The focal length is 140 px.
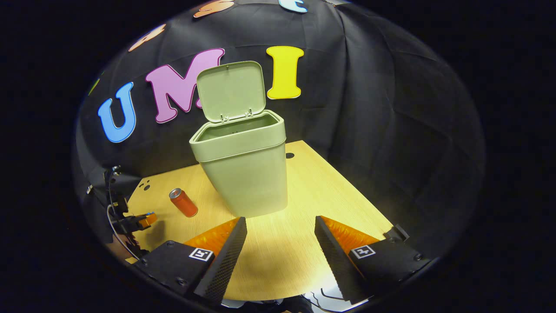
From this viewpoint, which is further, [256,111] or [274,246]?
[256,111]

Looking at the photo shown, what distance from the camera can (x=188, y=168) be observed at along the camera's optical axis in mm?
691

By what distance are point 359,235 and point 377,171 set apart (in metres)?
0.697

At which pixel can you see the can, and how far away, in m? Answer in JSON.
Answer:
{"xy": [183, 203], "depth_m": 0.352}

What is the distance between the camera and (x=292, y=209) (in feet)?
1.329

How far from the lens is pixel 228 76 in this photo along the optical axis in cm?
30.7

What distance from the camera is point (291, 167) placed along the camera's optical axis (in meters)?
0.597

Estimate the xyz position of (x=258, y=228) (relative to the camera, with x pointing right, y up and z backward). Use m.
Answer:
(-0.055, -0.218, -0.354)

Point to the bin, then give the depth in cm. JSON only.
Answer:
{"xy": [245, 168], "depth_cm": 27.9}

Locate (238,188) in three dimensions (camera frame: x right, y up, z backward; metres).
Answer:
(-0.090, -0.071, -0.308)

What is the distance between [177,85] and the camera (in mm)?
362

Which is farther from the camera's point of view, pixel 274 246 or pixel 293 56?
pixel 293 56

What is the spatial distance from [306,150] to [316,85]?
0.375 m

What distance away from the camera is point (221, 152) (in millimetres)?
242

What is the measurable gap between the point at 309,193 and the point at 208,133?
388 millimetres

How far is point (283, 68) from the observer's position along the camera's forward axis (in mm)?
460

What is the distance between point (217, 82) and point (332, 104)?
1.871ft

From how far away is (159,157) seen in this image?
22.10 inches

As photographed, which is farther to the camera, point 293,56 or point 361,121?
point 361,121
